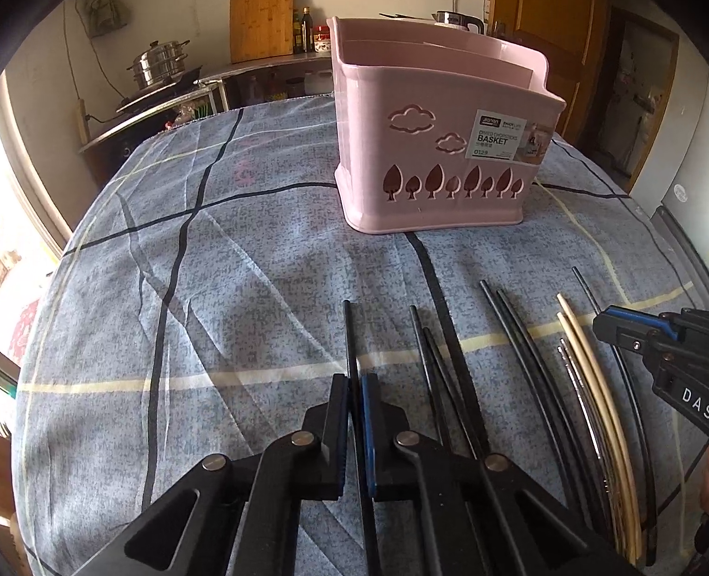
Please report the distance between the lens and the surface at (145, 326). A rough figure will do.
about 14 cm

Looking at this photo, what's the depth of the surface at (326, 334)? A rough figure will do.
about 14 cm

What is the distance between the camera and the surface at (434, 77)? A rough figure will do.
about 11 cm

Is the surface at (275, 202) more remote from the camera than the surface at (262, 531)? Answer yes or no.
yes

